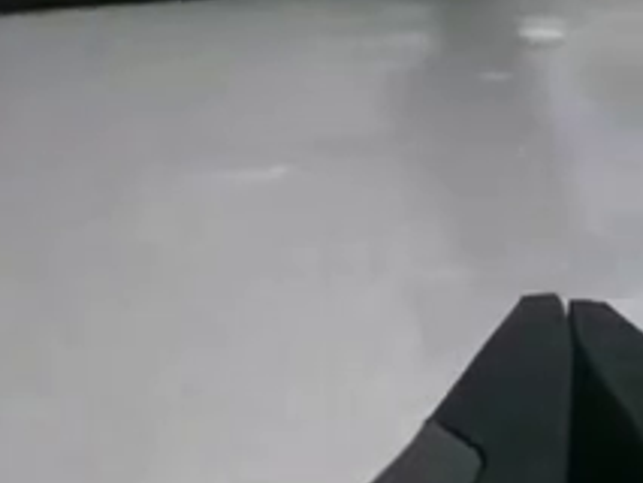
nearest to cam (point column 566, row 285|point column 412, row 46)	Point column 566, row 285.
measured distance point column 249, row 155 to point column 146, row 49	18.0 cm.
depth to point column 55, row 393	35.2 cm.
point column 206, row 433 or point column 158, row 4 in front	Point column 206, row 433.
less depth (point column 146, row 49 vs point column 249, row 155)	Point column 249, row 155.
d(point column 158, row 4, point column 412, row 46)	21.4 cm.
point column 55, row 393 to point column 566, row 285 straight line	18.2 cm.
